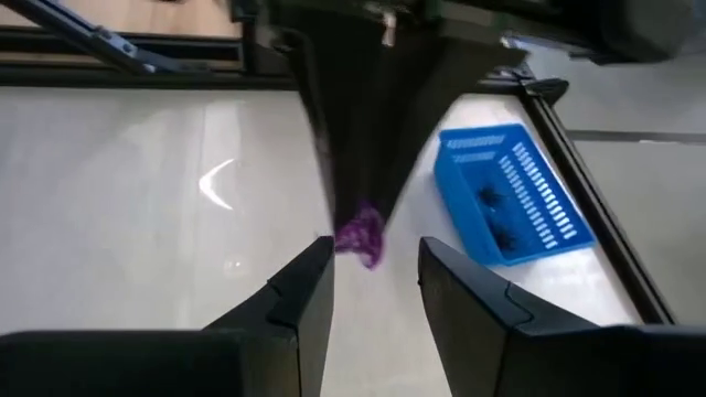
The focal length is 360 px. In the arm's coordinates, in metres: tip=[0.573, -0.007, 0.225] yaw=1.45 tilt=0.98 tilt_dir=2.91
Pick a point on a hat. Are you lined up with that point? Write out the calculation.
Hat: pixel (361, 238)
Spot straight below the gripper: (320, 375)
Gap right in the picture ≈ -0.006 m (measured in the arm's xy plane; from this camera angle, the point appears right of the landing spot)
Gap up in the picture ≈ 0.011 m
Picture right, in the arm's axes = (cos(yaw), sin(yaw)) = (cos(1.45), sin(1.45)) = (0.121, 0.993)
Picture up, in the arm's axes = (-sin(yaw), cos(yaw)) = (-0.993, 0.121)
Move = gap right × picture right + gap up × picture up = -0.006 × (0.121, 0.993) + 0.011 × (-0.993, 0.121) = (-0.012, -0.005) m
New position = tip + move = (0.573, -0.007) + (-0.012, -0.005) = (0.561, -0.012) m
Length of the move = √((-0.012)² + (-0.005)²) = 0.013 m
Lined up (within 0.02 m)? 0.013 < 0.02, so yes
